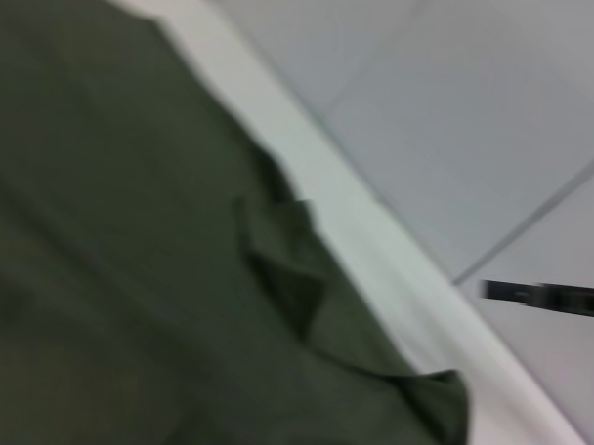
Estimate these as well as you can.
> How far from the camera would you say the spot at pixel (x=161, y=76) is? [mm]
741 millimetres.
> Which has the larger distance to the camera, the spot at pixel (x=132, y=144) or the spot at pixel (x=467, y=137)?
The spot at pixel (x=467, y=137).
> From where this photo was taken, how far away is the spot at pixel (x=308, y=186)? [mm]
825 millimetres.
